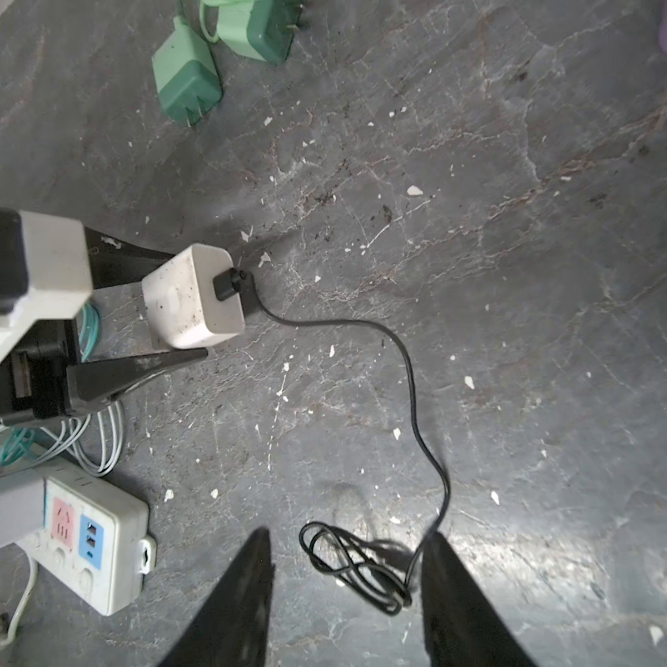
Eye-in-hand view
In OpenGL-style texture coordinates with v = 0 at the bottom of the image, which has the smaller v, the green plug at pixel [183, 63] or the white power strip at pixel [94, 547]?
=> the white power strip
If the photo were a map with north at the top, would the white power strip at pixel [94, 547] be north of the green plug at pixel [183, 63]?
=> no
To open up the sideways distance to the green plug at pixel [183, 63], should the arm shift right or left as seen by the wrist camera?
=> right
